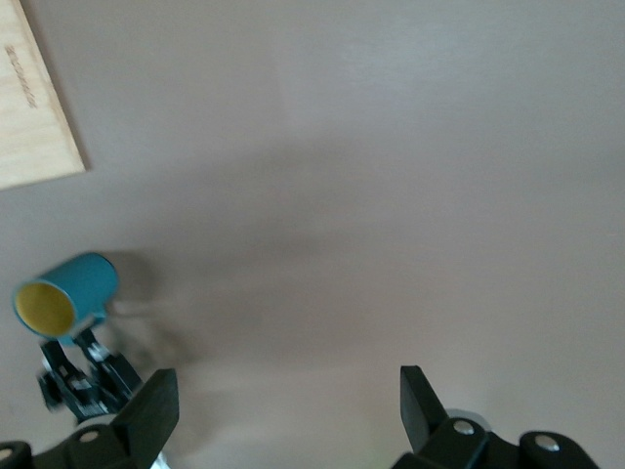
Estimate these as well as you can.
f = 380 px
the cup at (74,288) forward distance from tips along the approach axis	12 inches
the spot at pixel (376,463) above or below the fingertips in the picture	below
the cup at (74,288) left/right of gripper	left
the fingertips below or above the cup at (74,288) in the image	below
